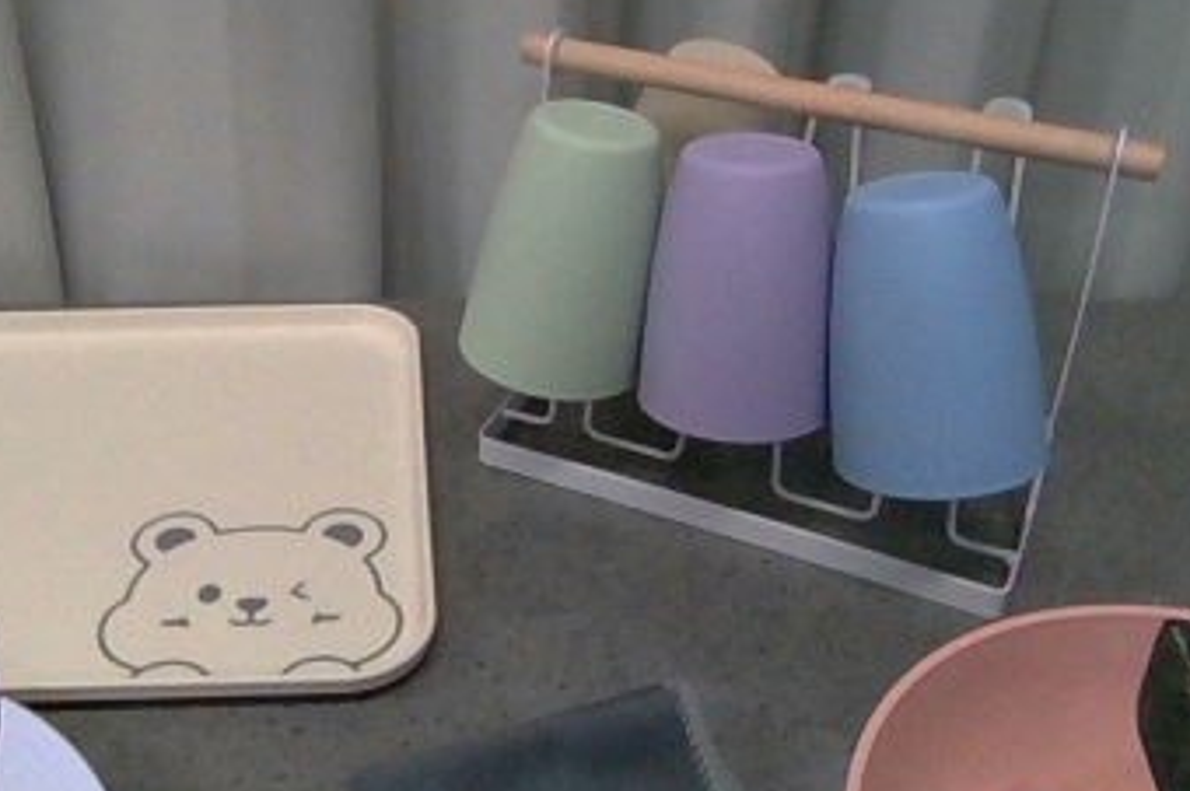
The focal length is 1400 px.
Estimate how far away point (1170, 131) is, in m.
0.73
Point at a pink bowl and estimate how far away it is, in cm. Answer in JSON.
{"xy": [1009, 712], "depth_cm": 40.2}
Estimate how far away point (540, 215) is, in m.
0.56
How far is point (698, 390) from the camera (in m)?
0.55
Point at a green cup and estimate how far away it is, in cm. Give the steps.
Pixel: (558, 281)
Edge pixels: (541, 398), (584, 103)
Size in pixels = √((584 - 541)² + (398 - 103)²) = 298 px
True size ≈ 12.2 cm
Depth = focal length · true size / size in pixels = 1400 · 12.2 / 298 = 57.3 cm
